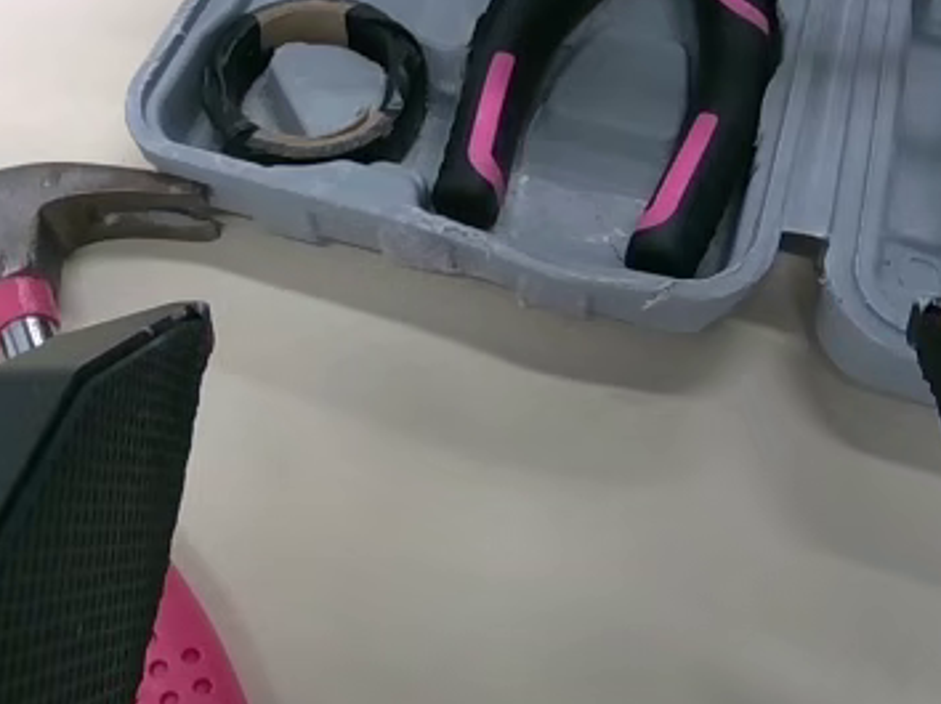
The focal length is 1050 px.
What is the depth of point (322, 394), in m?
0.18
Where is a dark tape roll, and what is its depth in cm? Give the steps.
Location: (248, 41)
Endpoints: (203, 81), (426, 81)
Size in pixels = 426 - 203 = 223 px
Physical size ≈ 4.3 cm
Depth = focal length * physical size / size in pixels = 1050 * 4.3 / 223 = 20.2 cm
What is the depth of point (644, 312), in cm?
17.4
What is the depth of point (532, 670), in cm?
15.3
